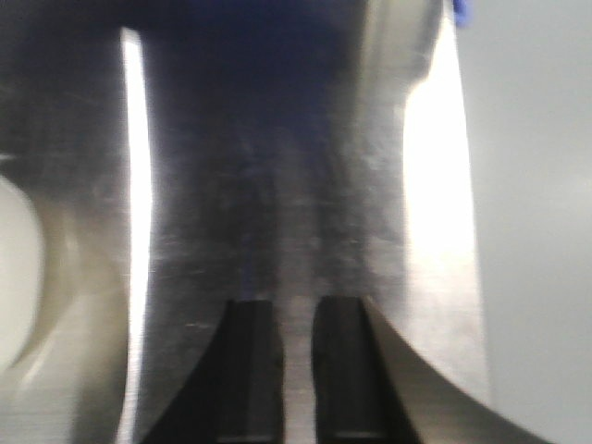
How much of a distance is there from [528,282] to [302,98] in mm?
927

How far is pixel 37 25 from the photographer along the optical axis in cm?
29.4

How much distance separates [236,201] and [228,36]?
10.9cm

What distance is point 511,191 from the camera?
1062mm

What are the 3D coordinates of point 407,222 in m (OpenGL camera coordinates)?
(0.062, -0.009, -0.257)

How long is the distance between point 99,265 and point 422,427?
0.22m

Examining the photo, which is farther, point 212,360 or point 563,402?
point 563,402

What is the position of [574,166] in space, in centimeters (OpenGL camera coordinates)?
(65.5, 9.6, -109.3)

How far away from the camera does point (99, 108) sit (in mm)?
277

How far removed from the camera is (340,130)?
27.4 centimetres

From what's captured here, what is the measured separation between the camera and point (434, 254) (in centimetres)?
25.2

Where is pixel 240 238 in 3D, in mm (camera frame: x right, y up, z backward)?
(-31, -17, -254)

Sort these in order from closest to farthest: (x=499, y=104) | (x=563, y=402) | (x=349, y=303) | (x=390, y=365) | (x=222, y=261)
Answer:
(x=390, y=365), (x=349, y=303), (x=222, y=261), (x=563, y=402), (x=499, y=104)

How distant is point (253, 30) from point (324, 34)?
4.4 centimetres

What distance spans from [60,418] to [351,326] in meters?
0.20

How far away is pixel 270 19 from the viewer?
0.29 meters

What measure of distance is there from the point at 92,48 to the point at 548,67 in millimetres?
1179

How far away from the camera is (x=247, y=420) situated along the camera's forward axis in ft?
0.23

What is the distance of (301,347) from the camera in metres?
0.24

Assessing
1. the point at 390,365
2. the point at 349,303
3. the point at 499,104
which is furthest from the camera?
the point at 499,104

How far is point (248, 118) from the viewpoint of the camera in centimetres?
27.5

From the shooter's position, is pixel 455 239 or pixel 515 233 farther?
pixel 515 233

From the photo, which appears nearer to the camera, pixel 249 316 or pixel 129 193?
pixel 249 316
